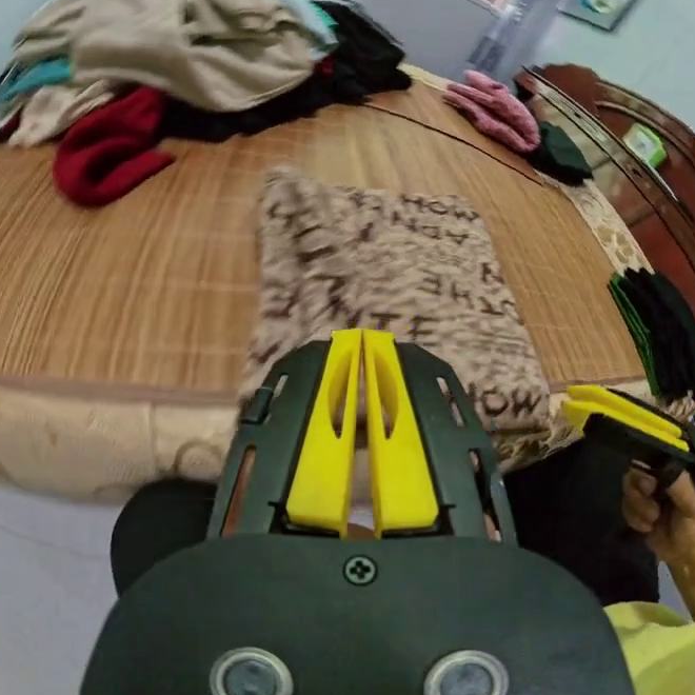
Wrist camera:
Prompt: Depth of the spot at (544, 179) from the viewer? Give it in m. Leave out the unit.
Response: 1.145

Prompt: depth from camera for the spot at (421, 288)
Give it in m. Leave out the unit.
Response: 0.394

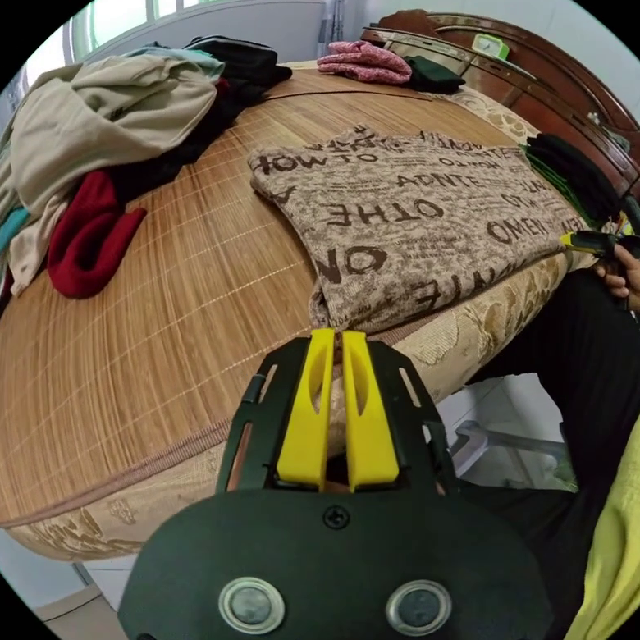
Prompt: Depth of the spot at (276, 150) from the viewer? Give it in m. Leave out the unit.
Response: 0.338

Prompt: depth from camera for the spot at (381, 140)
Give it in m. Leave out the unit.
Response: 0.446

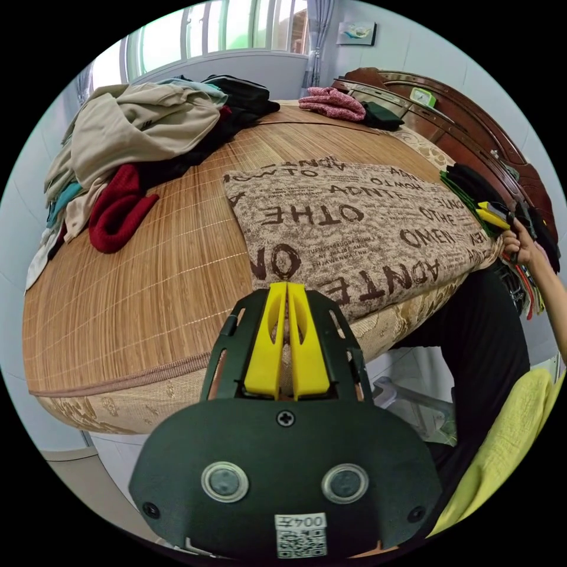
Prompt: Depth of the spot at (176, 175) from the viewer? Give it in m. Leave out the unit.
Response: 0.375

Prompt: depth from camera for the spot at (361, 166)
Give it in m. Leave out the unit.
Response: 0.410

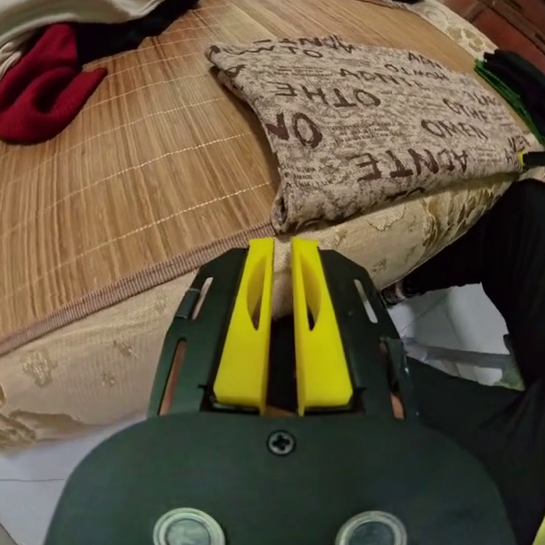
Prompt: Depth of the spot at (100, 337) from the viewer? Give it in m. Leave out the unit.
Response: 0.228

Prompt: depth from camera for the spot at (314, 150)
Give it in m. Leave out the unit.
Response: 0.273

